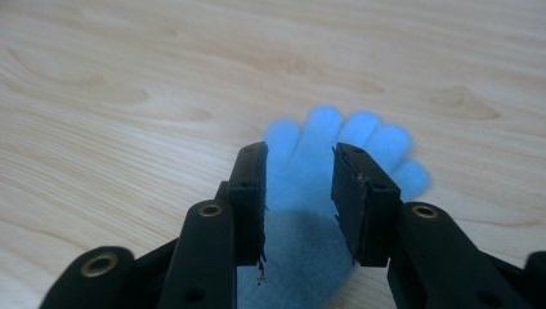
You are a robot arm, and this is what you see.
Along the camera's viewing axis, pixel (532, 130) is 6.3 inches out.
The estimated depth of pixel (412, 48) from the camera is 7.8 inches.
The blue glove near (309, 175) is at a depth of 5.3 inches.
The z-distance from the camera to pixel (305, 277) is 3.7 inches.
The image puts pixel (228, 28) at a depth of 8.7 inches.
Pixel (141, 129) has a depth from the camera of 7.0 inches.
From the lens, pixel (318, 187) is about 5.0 inches away.
